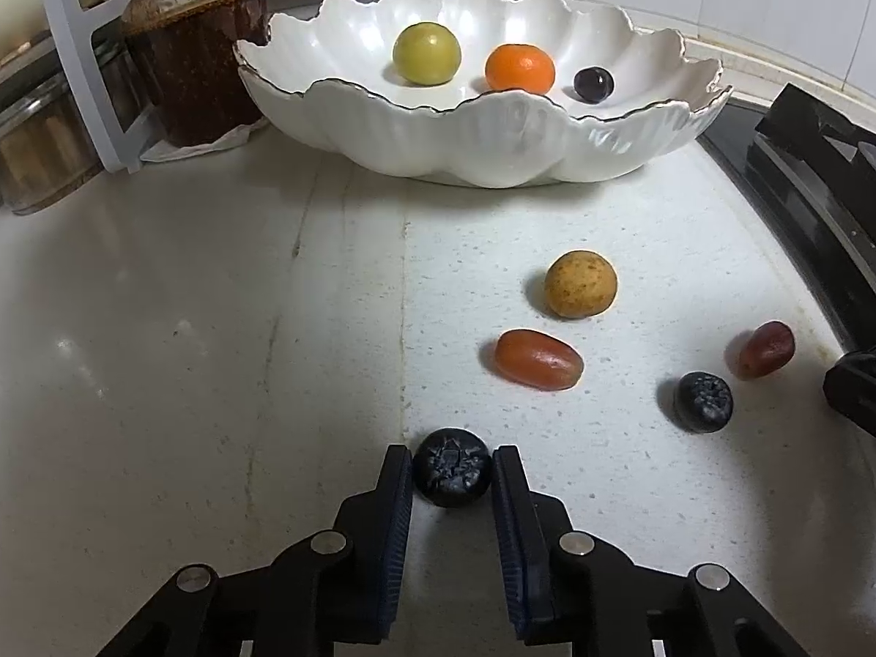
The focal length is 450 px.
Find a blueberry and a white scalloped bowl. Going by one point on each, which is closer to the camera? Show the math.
Blueberry: at (452, 468), depth ≈ 11.8 cm
White scalloped bowl: at (516, 138), depth ≈ 14.6 cm
Depths: 11.8 < 14.6
Closer to the camera: blueberry
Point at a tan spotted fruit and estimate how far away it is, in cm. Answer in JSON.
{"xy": [581, 283], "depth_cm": 14.9}
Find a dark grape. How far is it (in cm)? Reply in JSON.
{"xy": [592, 85], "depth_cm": 25.7}
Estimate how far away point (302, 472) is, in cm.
12.9
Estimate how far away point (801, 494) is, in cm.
11.9
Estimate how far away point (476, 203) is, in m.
0.208
